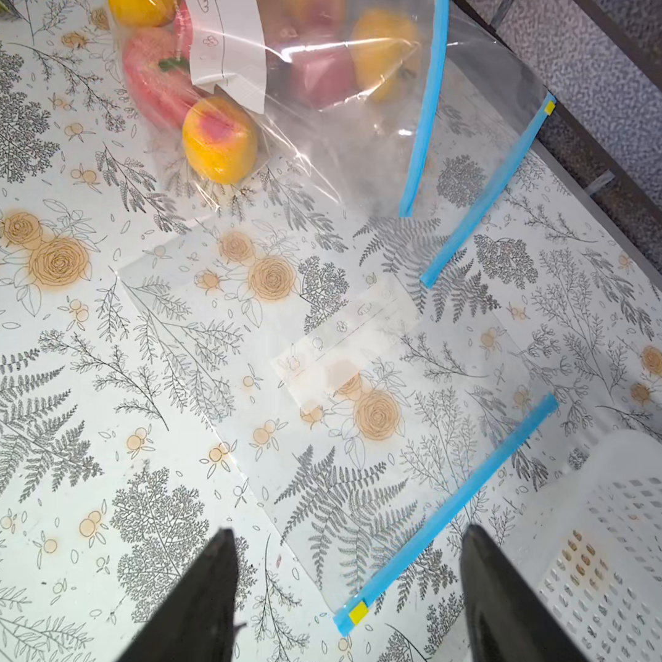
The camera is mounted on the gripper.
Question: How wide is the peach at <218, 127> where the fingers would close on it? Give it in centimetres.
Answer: 6.0

